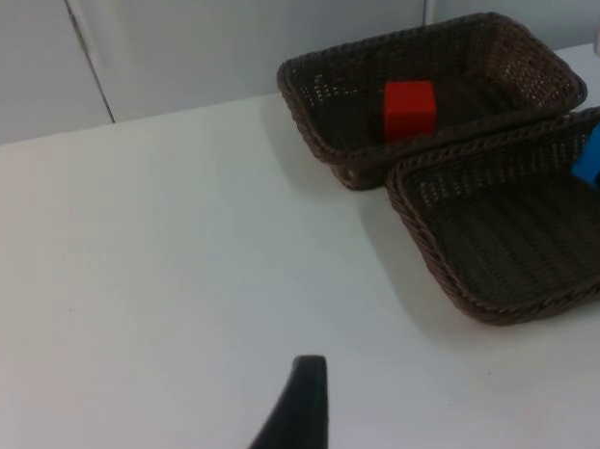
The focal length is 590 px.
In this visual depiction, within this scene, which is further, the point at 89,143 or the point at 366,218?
the point at 89,143

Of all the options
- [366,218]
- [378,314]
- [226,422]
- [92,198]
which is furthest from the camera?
[92,198]

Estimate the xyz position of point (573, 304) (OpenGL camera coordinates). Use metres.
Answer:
(0.205, -0.061, -0.446)

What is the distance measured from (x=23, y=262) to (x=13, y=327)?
7.7 centimetres

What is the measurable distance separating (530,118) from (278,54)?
0.998ft

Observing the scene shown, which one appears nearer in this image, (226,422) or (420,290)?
(226,422)

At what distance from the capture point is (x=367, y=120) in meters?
0.680

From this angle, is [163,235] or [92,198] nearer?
[163,235]

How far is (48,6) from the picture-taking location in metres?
0.624

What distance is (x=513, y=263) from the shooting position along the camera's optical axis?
52.8cm

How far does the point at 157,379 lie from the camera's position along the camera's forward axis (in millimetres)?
493

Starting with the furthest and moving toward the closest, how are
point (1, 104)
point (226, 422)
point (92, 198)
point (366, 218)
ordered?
point (1, 104), point (92, 198), point (366, 218), point (226, 422)

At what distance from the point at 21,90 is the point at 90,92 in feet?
0.240

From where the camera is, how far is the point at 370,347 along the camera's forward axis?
1.635 ft

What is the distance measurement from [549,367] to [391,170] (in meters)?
0.216

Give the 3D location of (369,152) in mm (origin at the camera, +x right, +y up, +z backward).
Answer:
(66, 68, -561)

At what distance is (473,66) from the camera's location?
2.375 ft

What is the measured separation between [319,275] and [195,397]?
0.158m

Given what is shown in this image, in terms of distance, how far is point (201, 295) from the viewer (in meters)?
0.549

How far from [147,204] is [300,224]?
16.9cm

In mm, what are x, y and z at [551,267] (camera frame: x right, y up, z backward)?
(221, -38, -523)

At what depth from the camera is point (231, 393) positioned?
1.573ft

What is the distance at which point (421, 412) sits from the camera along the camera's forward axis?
0.456 m
